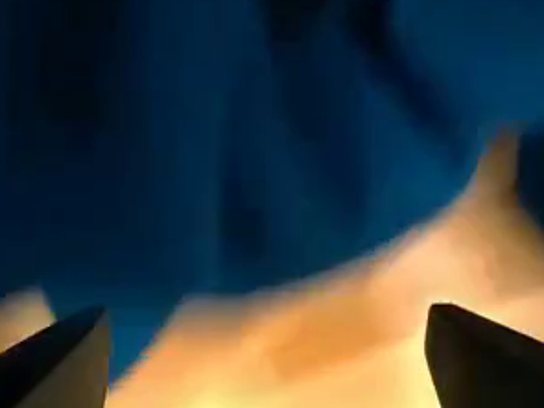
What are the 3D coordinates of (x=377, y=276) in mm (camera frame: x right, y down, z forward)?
(43, 30, 252)

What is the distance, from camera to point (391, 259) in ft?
0.826

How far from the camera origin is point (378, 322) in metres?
0.251

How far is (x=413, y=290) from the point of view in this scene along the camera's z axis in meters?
0.251

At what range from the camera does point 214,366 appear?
0.250 metres

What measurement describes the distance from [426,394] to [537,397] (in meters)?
0.180

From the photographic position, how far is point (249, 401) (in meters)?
0.249

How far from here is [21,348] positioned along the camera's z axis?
81 mm

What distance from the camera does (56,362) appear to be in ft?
0.251

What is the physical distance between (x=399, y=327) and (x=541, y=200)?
0.078 meters

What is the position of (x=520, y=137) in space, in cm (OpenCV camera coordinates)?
(10.2, -2.7, 25.7)

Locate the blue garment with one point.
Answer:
[323,87]

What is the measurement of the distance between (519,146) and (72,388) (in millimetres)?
222

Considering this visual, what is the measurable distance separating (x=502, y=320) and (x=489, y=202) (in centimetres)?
4.8

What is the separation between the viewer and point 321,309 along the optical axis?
0.826 ft
